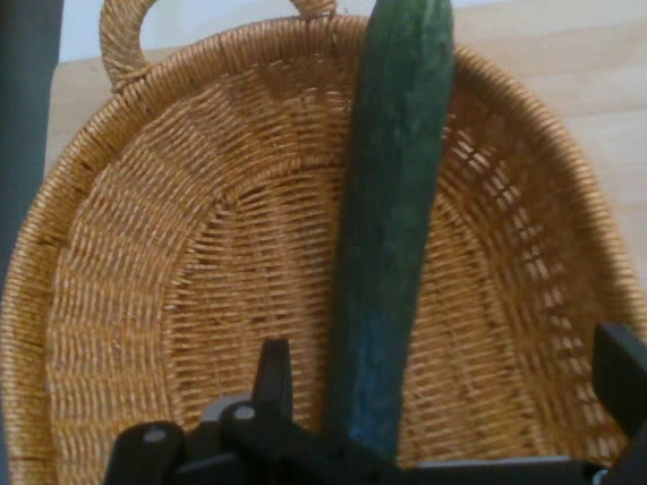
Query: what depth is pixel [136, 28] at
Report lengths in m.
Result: 0.293
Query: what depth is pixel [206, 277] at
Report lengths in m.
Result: 0.356
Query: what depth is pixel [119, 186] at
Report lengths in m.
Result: 0.335
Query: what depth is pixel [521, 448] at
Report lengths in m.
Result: 0.307
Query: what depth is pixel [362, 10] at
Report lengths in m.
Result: 0.393
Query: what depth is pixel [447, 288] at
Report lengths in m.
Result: 0.332
